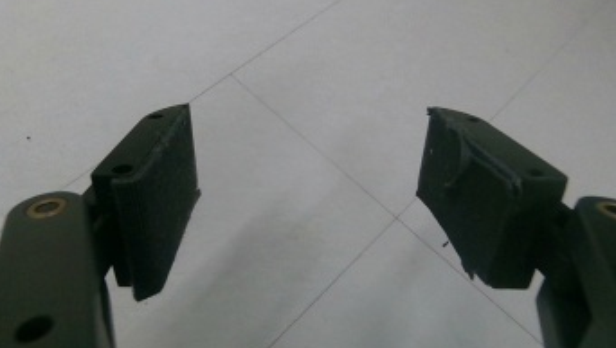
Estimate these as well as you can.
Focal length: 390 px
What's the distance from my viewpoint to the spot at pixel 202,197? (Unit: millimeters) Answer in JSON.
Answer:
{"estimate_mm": 141}
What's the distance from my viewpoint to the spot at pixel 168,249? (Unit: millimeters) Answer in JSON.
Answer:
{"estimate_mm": 92}
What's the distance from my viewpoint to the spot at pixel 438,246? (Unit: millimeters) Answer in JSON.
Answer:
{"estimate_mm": 136}
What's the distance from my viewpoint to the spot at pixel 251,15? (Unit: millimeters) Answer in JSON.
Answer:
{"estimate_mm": 187}
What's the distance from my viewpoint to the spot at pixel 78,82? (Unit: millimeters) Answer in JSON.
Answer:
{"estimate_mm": 164}
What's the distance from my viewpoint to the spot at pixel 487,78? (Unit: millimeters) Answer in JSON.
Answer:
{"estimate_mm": 172}
